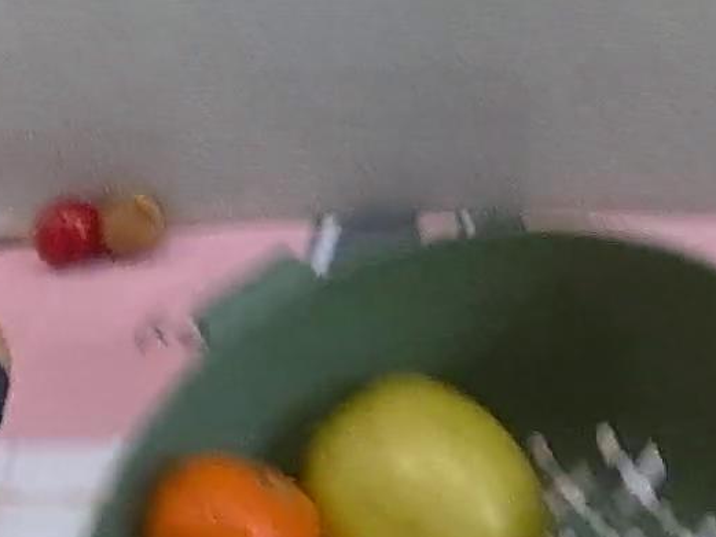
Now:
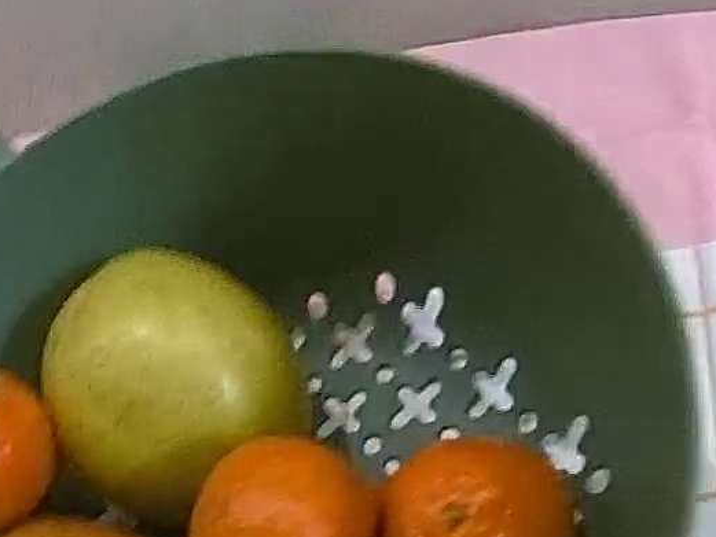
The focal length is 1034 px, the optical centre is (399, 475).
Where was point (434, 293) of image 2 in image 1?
[650, 450]
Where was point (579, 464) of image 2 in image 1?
out of view
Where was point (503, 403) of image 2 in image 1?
out of view
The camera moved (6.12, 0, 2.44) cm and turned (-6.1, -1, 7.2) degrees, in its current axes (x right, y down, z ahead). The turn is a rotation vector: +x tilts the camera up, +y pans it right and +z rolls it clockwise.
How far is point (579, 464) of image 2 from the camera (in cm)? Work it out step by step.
Match in image 1: out of view, so can't triangulate
Estimated depth: about 21.6 cm
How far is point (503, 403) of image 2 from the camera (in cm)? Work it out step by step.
Match in image 1: out of view, so can't triangulate
Estimated depth: about 23.4 cm
